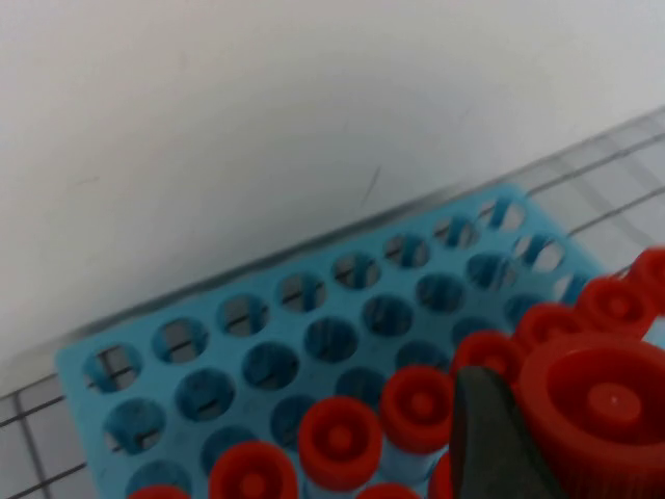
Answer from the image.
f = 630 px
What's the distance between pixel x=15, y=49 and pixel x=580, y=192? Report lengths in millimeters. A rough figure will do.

377 mm

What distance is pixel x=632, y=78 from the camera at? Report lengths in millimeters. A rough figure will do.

467 mm

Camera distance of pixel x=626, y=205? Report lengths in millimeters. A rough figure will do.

458 mm

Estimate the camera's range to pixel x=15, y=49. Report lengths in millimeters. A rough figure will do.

231 mm

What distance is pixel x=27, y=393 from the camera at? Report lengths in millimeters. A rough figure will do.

363 mm

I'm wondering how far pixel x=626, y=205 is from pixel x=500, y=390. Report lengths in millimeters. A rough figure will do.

404 mm

